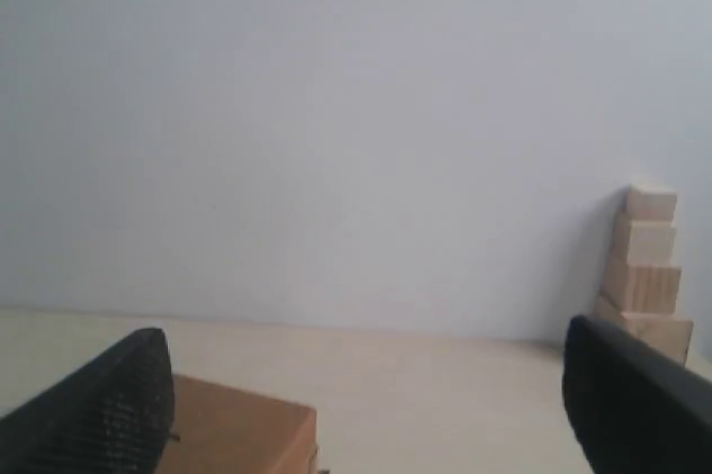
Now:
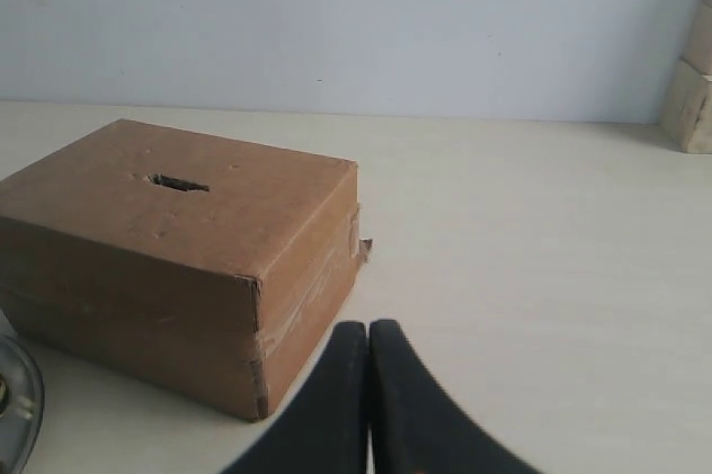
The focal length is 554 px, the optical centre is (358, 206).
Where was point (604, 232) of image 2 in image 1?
[543, 466]
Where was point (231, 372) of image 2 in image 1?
out of view
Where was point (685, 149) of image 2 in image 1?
hidden
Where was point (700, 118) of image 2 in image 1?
hidden
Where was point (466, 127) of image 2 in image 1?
[419, 344]
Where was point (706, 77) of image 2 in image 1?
[623, 314]
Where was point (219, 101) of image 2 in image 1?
[191, 310]
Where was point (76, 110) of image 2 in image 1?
[51, 316]
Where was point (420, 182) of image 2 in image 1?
[376, 405]
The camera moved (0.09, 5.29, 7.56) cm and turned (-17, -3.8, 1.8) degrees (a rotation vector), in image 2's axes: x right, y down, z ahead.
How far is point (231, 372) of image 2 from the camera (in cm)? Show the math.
In image 1: out of view, so can't triangulate
Depth ≈ 30.8 cm
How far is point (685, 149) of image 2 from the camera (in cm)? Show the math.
In image 1: hidden, so can't triangulate
Depth ≈ 60.5 cm
